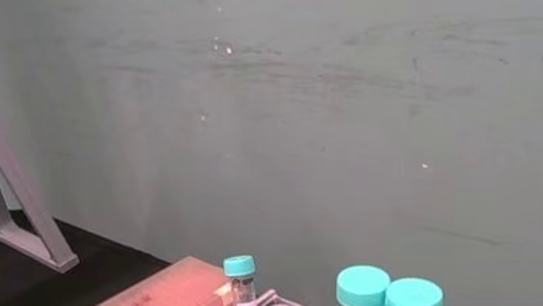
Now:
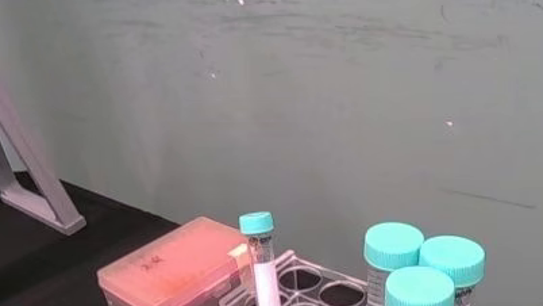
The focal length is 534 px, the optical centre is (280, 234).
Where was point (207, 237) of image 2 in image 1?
[194, 277]
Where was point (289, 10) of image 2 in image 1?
[274, 59]
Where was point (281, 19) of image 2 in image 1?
[267, 68]
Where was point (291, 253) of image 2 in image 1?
[272, 292]
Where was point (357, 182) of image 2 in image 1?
[340, 220]
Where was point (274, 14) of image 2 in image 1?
[260, 63]
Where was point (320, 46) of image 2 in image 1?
[303, 93]
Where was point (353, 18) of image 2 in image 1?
[333, 68]
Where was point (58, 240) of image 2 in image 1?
[52, 278]
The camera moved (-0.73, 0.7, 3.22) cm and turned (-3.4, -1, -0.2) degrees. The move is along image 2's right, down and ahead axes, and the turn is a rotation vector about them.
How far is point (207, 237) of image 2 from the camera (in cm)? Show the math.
Same point in image 1: (194, 277)
Lens distortion: small
Corrected for the turn = (194, 277) rotated by (3.4, 1, 0.2) degrees = (204, 245)
Shift in y = 245 - 237 = 8 px, too small to triangulate
Depth by eye ~ 46.6 cm
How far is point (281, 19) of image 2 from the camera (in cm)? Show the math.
Same point in image 1: (267, 68)
Lens distortion: small
Corrected for the turn = (267, 68) rotated by (3.4, 1, 0.2) degrees = (277, 33)
Shift in y = 33 - 19 = 14 px
Pixels from centre = 33 - 234 = -201 px
Depth = (focal length * move down - pixels from centre * move ahead) / shift = (534 * 0.7 - (-201) * 3.22) / 14 = (373.8 - (-647.22)) / 14 = 1021.02 / 14 = 72.9 cm
